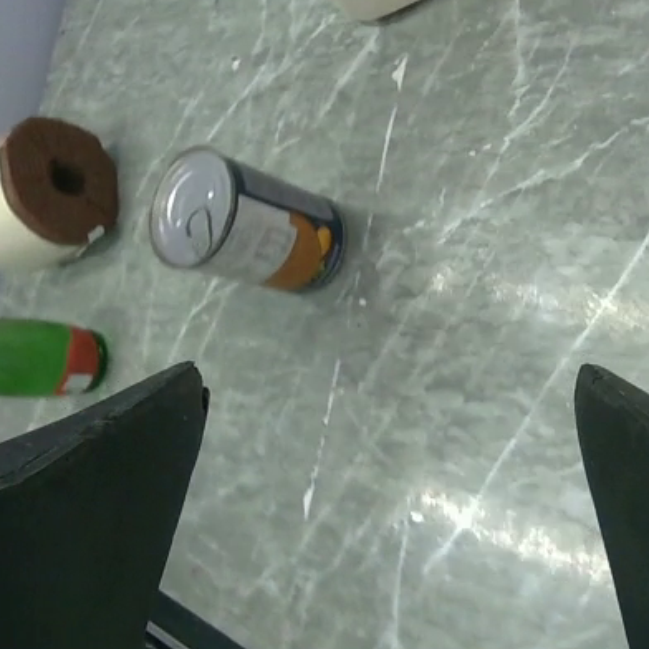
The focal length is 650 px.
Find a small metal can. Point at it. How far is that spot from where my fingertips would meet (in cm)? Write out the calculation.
Where the fingertips would meet: at (386, 380), depth ≈ 14.9 cm
Small metal can: at (229, 221), depth ≈ 36.7 cm
Ahead = object depth − fingertip depth = 36.7 − 14.9 = 21.8 cm
Right of the fingertips ≈ -9.6 cm
Down from the fingertips ≈ -6.3 cm
Straight-line distance = √(ahead² + right² + down²) = √(21.8² + (-9.6)² + (-6.3)²) = 24.6 cm
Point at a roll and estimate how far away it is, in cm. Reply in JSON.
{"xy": [35, 199], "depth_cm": 54.9}
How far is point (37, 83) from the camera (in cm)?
75.5
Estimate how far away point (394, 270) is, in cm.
43.0
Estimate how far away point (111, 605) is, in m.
0.104
